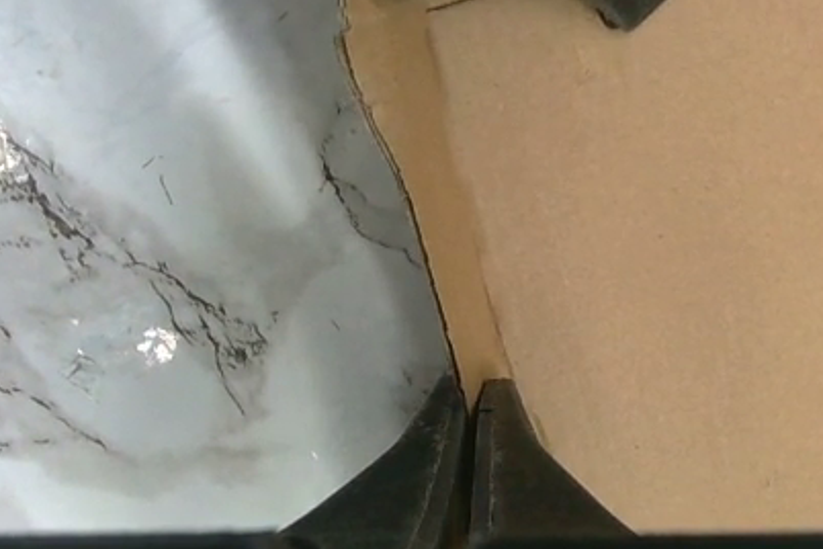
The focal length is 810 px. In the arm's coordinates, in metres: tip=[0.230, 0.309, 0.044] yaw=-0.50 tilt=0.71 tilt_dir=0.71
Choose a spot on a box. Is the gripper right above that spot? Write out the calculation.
Box: at (746, 234)
Where the gripper would land: (439, 351)
Offset right in the picture ~ 0.056 m
Offset up in the picture ~ 0.027 m
Picture right, in the arm's axes = (cos(yaw), sin(yaw)) = (cos(-0.50), sin(-0.50)) = (0.878, -0.479)
Picture up, in the arm's axes = (-sin(yaw), cos(yaw)) = (0.479, 0.878)
Move = offset right * picture right + offset up * picture up = 0.056 * (0.878, -0.479) + 0.027 * (0.479, 0.878) = (0.062, -0.003) m
Goal = tip + move = (0.230, 0.309) + (0.062, -0.003) = (0.292, 0.306) m
Length of the move = sqrt(0.062**2 + (-0.003)**2) = 0.062 m
Lined up (within 0.02 m)? 0.062 >= 0.02, so no
